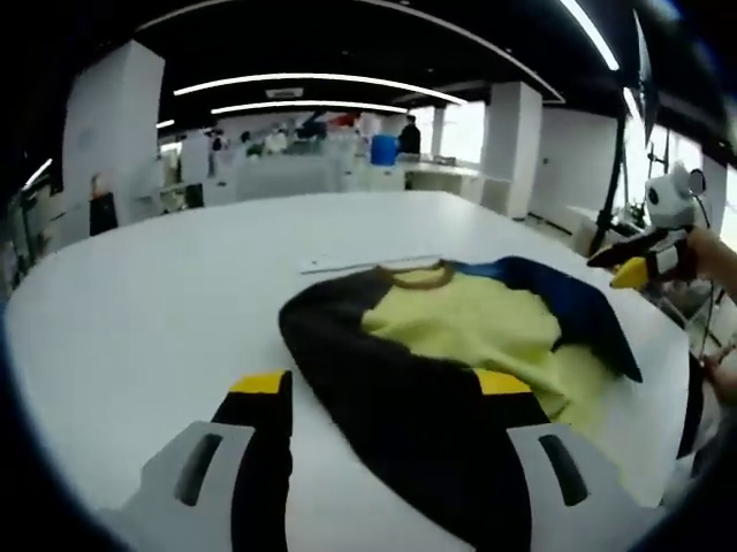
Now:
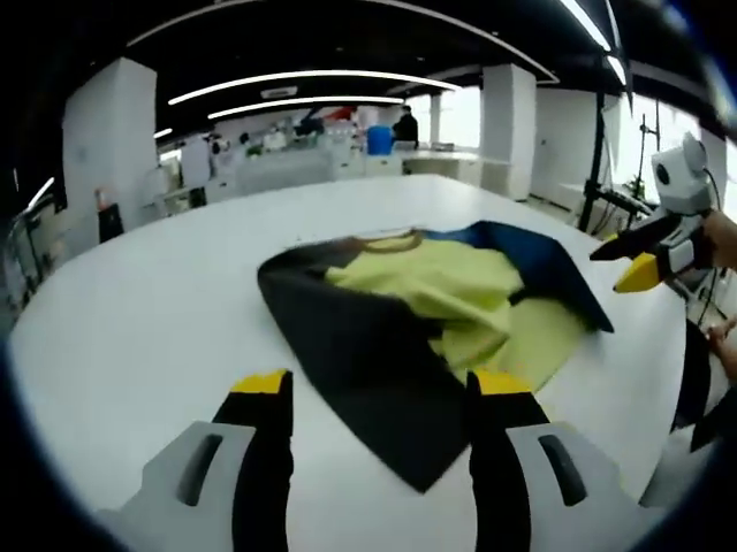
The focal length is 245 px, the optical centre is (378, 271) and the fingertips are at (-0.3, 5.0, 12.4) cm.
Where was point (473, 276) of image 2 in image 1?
[517, 325]
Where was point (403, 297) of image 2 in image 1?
[450, 351]
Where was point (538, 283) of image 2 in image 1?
[575, 330]
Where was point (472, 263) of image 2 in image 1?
[513, 309]
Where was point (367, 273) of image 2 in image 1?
[406, 318]
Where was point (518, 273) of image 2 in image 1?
[556, 319]
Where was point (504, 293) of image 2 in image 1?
[548, 345]
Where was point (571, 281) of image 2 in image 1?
[609, 330]
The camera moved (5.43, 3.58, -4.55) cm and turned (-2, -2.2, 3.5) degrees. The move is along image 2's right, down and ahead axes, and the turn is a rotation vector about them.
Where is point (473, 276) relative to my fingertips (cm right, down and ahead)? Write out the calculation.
Match in image 1: (517, 325)
Lens distortion: too large to triangulate
Estimated depth ~ 27.2 cm
Right of the camera ~ 11.2 cm
Down from the camera ~ 0.6 cm
Offset = (right, down, depth) - fingertips = (11.2, 0.6, 27.2) - (-0.3, 5.0, 12.4) = (11.5, -4.4, 14.8) cm
If I closed now, would that point be between the fingertips? no
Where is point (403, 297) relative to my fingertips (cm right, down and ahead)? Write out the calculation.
Match in image 1: (450, 351)
Lens distortion: too large to triangulate
Estimated depth ~ 21.6 cm
Right of the camera = (x - centre x) * depth / focal length = (403 - 378) * 21.6 / 245 = 2.2 cm
Down from the camera = (y - centre y) * depth / focal length = (297 - 271) * 21.6 / 245 = 2.3 cm
Offset = (right, down, depth) - fingertips = (2.2, 2.3, 21.6) - (-0.3, 5.0, 12.4) = (2.5, -2.7, 9.2) cm
If I closed now, would that point be between the fingertips? no
